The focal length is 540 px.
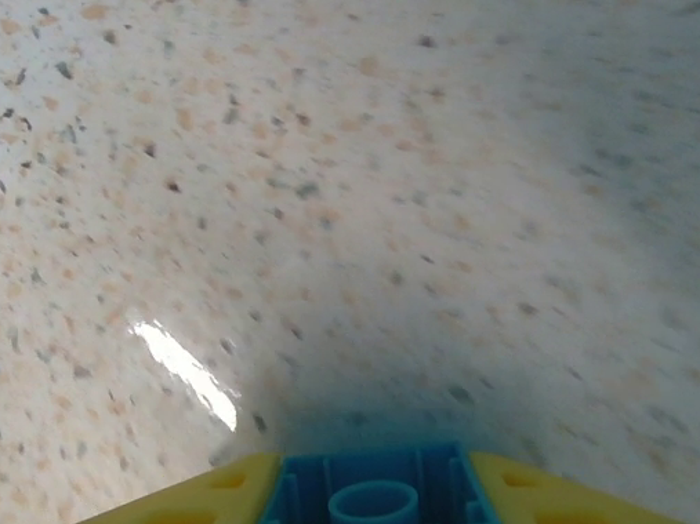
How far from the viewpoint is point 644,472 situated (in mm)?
96

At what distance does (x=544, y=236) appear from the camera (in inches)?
3.87

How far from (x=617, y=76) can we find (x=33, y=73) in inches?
4.34

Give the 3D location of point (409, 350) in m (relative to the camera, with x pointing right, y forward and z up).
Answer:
(0.011, 0.100, -0.017)

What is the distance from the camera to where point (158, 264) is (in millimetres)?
104

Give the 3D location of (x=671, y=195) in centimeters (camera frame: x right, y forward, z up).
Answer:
(5.9, 9.7, 1.2)

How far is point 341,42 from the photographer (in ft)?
0.334

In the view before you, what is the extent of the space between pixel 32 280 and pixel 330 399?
0.063 metres

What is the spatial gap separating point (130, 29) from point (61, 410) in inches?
2.95

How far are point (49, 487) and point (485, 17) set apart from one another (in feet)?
0.404

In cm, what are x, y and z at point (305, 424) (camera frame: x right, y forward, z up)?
(-0.8, 10.1, -3.1)

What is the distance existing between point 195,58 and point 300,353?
0.059m

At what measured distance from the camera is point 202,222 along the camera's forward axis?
0.104 m

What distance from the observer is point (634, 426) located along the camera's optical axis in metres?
0.097

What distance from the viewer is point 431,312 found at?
100mm

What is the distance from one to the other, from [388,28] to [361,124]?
1.9 centimetres

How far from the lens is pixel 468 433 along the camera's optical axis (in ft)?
0.325

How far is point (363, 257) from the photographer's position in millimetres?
101
